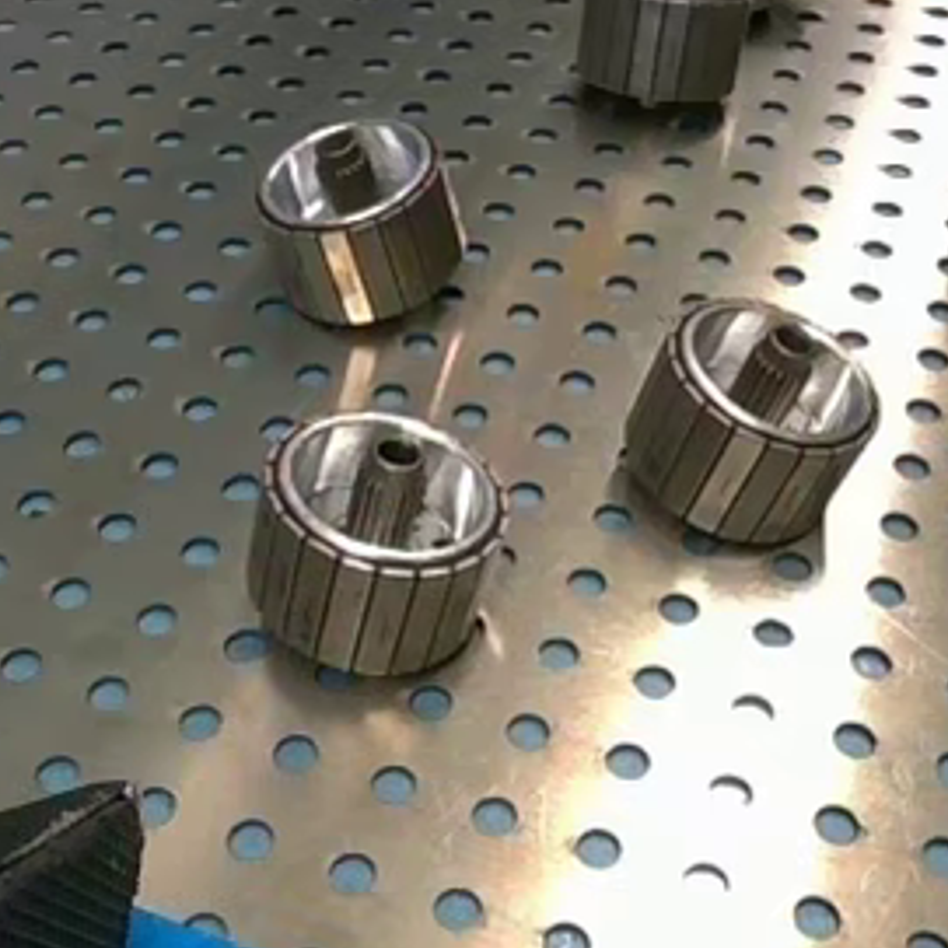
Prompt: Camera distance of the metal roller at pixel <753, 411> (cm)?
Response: 23.4 cm

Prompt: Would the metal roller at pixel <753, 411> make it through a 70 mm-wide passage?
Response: Yes

